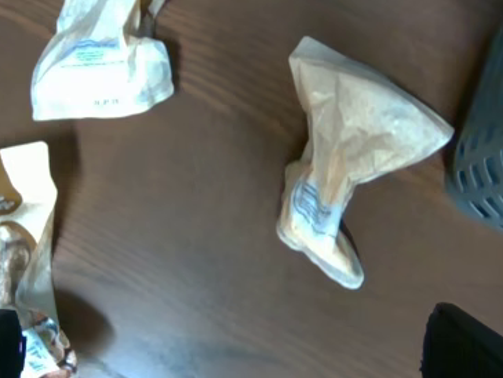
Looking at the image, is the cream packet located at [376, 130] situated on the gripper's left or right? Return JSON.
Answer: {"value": "right"}
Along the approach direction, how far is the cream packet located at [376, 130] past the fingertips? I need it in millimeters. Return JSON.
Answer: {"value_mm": 283}
